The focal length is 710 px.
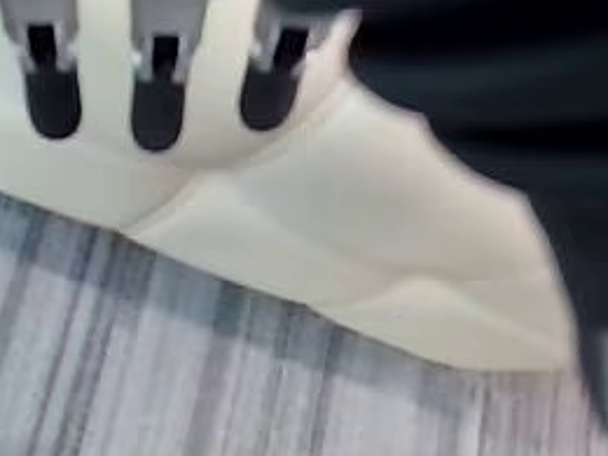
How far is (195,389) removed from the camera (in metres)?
0.610

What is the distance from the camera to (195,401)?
1.995ft

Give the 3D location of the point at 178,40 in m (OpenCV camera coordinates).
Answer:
(-0.032, -0.047, 0.177)

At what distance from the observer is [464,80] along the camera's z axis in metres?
0.083

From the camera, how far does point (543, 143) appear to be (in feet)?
0.290

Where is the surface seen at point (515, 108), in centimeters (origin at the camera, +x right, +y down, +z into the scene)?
(2.2, -1.3, 8.5)

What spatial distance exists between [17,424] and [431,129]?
0.506m

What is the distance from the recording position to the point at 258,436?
0.641 meters

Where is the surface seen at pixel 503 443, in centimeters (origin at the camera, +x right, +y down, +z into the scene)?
(21.4, 24.0, 82.8)

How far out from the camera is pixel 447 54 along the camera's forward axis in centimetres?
8.3

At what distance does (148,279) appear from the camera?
1.981 feet

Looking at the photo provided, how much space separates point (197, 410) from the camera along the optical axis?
1.992 ft

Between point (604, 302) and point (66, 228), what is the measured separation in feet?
1.703

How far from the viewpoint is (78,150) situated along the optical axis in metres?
0.388
